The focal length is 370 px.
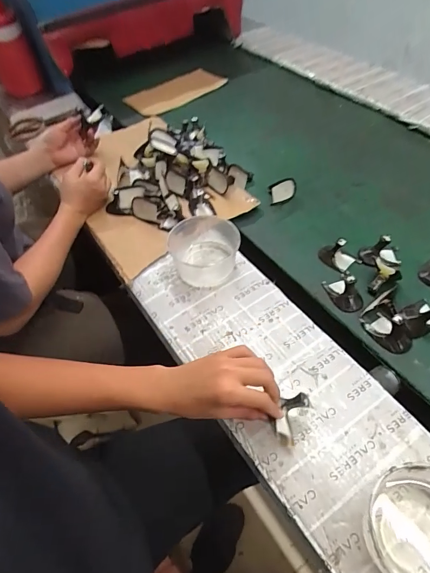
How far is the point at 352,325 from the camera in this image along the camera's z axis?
580 mm

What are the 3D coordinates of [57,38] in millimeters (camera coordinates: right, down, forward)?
(-550, -866, 1285)

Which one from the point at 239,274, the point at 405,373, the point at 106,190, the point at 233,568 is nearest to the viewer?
the point at 405,373

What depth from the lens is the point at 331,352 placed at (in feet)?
1.743

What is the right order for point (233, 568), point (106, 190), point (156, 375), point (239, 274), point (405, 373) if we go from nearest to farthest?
point (156, 375)
point (405, 373)
point (239, 274)
point (106, 190)
point (233, 568)

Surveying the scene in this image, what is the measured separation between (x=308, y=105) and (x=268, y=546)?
132.4 cm

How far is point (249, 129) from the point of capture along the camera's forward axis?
1189mm

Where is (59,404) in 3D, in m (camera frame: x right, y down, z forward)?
(-0.179, 0.136, 0.423)

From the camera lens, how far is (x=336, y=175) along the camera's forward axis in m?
0.842

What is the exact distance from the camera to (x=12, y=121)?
1122 mm

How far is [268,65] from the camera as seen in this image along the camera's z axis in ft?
4.221

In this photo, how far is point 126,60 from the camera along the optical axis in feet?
4.617

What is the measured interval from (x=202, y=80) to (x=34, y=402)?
3.685 feet

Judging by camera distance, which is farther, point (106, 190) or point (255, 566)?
point (255, 566)

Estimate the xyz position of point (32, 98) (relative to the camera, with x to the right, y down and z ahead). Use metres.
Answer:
(-0.626, -0.643, 1.259)

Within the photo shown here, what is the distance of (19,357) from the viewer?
44.0 centimetres

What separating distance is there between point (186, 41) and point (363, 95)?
64.2 centimetres

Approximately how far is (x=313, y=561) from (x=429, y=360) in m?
0.880

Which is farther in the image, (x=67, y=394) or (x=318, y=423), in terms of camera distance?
(x=318, y=423)

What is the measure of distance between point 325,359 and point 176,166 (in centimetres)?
54.2

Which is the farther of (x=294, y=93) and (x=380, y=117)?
(x=294, y=93)

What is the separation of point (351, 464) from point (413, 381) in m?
0.163

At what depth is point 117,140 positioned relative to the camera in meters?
0.992
